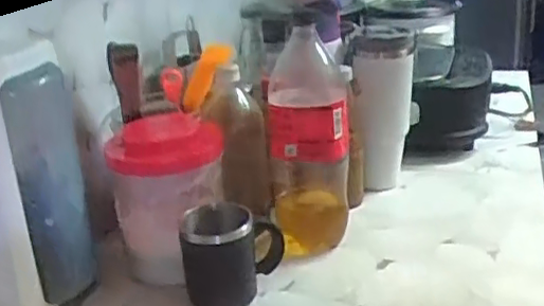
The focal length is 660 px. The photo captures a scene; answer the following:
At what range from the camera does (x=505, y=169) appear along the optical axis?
1.04 metres

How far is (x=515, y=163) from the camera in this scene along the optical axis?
1.07 m

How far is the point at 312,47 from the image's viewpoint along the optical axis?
0.86 metres

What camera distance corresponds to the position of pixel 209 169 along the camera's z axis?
2.484 feet

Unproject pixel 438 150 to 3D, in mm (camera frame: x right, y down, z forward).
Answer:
(277, -3, 1118)

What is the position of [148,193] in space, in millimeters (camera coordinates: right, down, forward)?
(-150, 49, 792)

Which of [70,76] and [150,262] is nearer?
[150,262]

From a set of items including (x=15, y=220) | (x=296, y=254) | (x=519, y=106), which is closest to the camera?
(x=15, y=220)

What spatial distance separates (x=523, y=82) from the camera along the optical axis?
1600 millimetres

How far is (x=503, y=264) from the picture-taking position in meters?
0.81

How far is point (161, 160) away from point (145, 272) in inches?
5.85

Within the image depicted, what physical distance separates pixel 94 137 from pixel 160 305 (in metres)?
0.29

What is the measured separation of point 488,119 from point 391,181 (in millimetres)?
242

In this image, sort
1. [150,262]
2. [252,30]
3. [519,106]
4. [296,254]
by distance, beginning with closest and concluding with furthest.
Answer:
[150,262]
[296,254]
[252,30]
[519,106]

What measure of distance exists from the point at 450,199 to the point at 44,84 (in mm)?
584

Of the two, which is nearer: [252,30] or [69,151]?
[69,151]

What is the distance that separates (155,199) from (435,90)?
1.738ft

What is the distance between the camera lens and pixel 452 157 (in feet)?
3.65

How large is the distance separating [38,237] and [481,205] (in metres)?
0.60

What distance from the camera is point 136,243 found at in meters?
0.84

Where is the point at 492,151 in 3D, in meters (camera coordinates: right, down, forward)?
(0.365, -0.001, 1.120)

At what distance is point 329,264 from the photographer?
816 mm

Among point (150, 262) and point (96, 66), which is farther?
point (96, 66)
